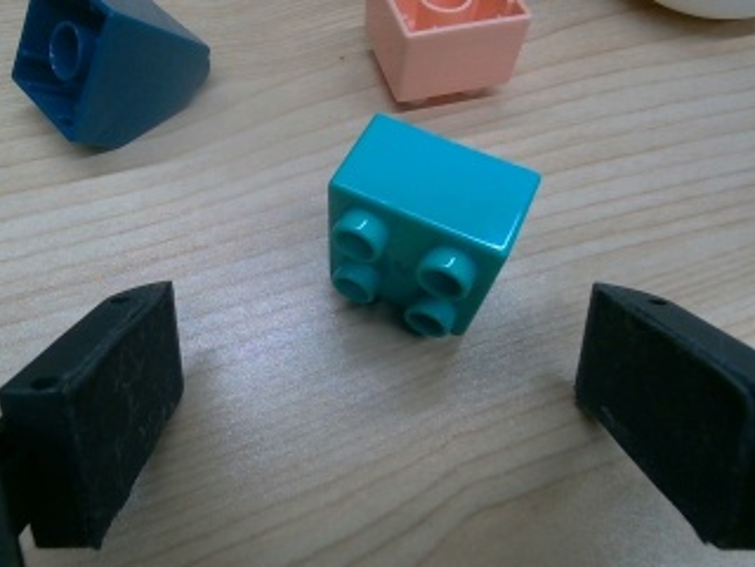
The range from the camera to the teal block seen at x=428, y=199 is 8.6 cm.
